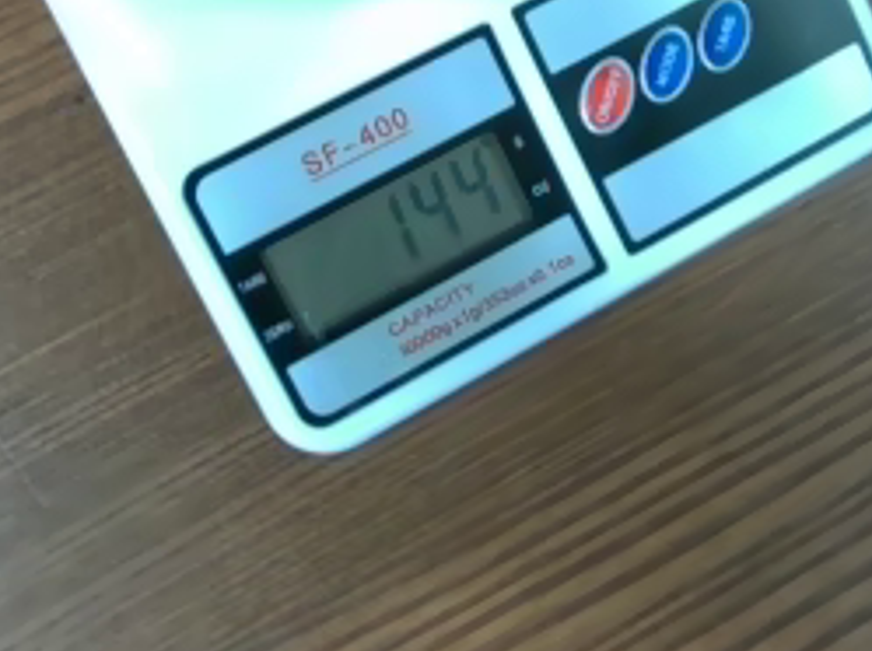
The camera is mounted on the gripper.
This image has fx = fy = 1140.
<question>I need the length of the grey digital display near (x=446, y=208). (in m)</question>
<answer>End to end, the grey digital display near (x=446, y=208) spans about 0.050m.</answer>
<question>The grey digital display near (x=446, y=208) width in m?</question>
<answer>The span of the grey digital display near (x=446, y=208) from edge to edge is 0.019m.</answer>
